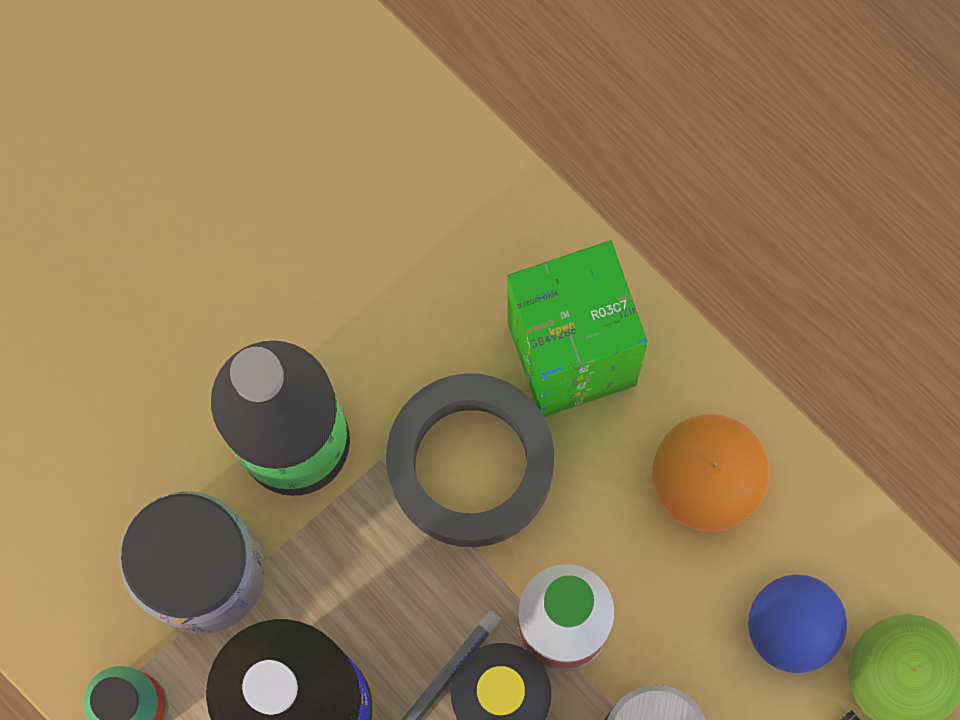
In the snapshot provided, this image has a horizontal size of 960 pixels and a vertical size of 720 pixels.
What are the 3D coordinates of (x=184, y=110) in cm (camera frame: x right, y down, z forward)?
(-20.5, -17.4, 203.1)

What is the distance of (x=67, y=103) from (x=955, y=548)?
3.266 feet

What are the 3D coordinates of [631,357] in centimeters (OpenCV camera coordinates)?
(9.6, -0.2, 185.7)

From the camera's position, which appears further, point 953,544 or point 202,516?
point 953,544

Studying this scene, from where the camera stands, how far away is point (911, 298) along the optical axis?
266.8 centimetres

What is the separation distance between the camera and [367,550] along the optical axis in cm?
198.0

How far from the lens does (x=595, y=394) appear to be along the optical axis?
6.457 ft

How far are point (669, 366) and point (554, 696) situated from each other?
0.238 m

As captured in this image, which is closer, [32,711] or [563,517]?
[563,517]

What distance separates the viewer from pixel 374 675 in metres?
1.967

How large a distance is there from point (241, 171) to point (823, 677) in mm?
528

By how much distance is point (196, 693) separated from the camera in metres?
1.966

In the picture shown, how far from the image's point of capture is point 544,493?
1.937 m

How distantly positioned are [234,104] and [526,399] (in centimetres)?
29.9

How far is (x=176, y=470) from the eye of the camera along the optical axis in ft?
6.532

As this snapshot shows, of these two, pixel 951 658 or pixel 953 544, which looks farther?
pixel 953 544

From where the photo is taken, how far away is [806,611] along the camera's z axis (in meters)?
1.906

